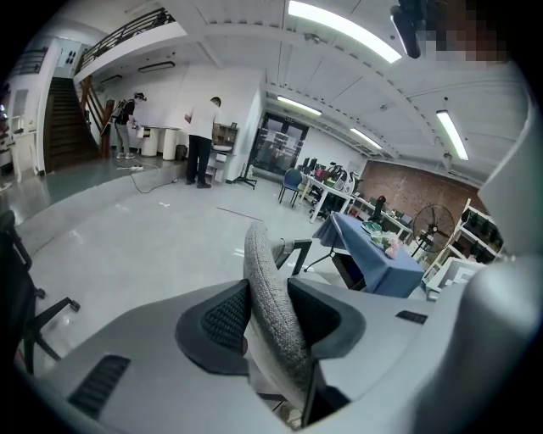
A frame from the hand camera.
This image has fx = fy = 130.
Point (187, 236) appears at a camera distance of 1091 millimetres.
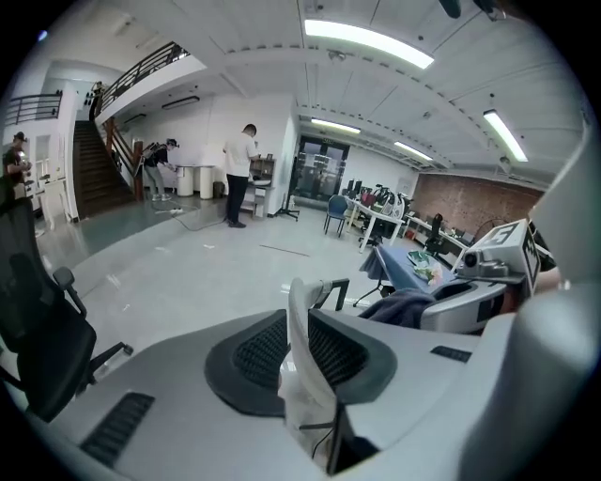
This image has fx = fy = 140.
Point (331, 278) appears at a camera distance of 1578 millimetres.
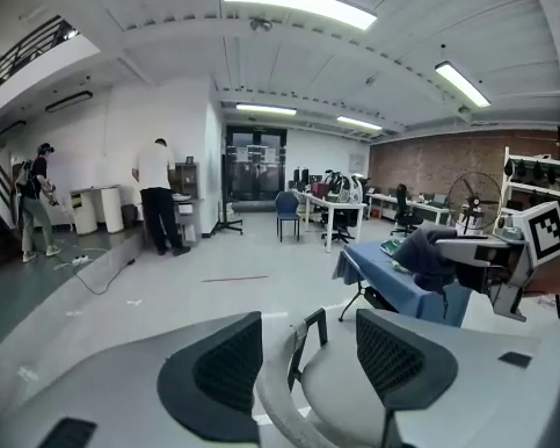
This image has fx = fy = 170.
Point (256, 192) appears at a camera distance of 5407 millimetres.
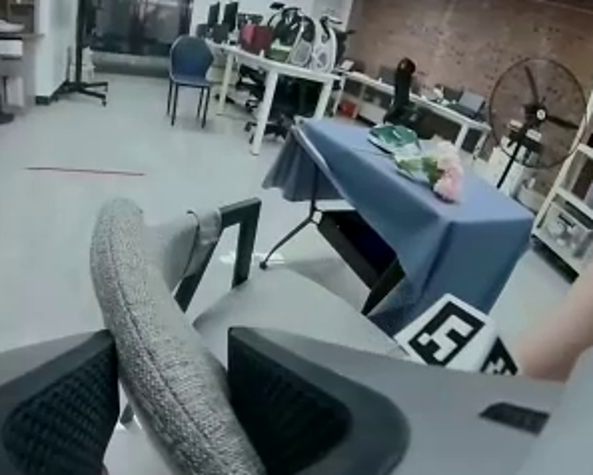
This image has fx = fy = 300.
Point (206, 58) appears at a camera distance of 2502 millimetres.
